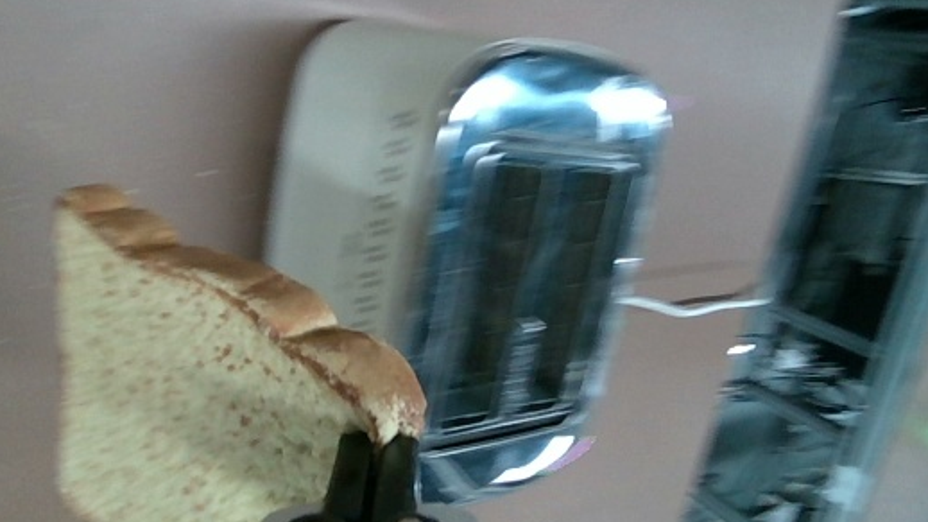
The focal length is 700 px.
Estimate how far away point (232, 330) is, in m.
0.171
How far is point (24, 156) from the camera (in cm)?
37.0
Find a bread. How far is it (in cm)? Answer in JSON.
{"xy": [217, 382], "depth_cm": 17.5}
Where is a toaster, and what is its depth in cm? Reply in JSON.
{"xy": [464, 180], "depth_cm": 30.9}
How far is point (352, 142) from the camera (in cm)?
35.8
